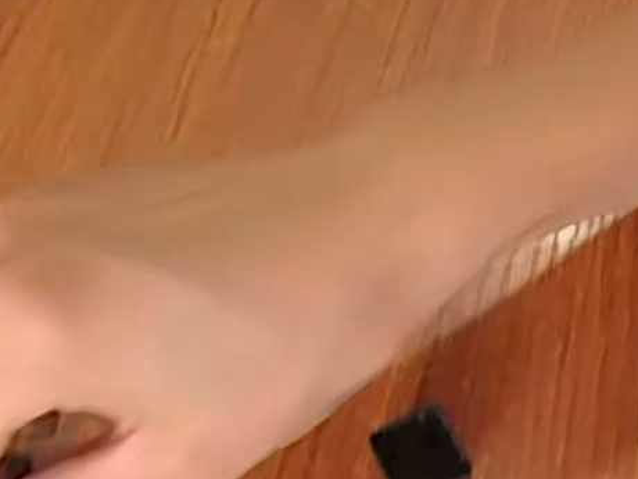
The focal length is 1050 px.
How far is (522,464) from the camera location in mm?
268

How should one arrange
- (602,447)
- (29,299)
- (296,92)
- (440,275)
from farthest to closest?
(296,92) > (602,447) > (440,275) > (29,299)

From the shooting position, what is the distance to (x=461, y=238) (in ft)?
0.658

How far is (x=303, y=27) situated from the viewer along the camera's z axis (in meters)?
0.345

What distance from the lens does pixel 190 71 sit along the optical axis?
0.339 meters

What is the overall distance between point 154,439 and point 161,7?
0.645 ft

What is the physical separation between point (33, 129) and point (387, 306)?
0.567 ft

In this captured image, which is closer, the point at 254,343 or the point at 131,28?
the point at 254,343

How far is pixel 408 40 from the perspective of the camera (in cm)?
33.5

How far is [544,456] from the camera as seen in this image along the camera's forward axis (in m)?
0.269

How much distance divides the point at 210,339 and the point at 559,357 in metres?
0.126

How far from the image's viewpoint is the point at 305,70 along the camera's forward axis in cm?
33.9

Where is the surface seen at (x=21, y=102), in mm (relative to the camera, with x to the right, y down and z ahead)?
(-93, -43, 336)

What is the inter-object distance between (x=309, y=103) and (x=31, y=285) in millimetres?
167

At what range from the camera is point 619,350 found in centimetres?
28.0

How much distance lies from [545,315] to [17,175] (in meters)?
0.163

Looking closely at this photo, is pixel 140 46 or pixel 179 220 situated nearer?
pixel 179 220

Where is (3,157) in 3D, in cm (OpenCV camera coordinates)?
(-9.6, -2.5, 32.7)

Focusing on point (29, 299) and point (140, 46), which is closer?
point (29, 299)

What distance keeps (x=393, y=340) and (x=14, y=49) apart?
0.659 ft

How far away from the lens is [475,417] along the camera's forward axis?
10.84 inches

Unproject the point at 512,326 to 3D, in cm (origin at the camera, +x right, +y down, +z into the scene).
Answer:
(5.3, 2.4, 28.5)

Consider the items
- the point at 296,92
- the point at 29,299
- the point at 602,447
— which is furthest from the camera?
the point at 296,92
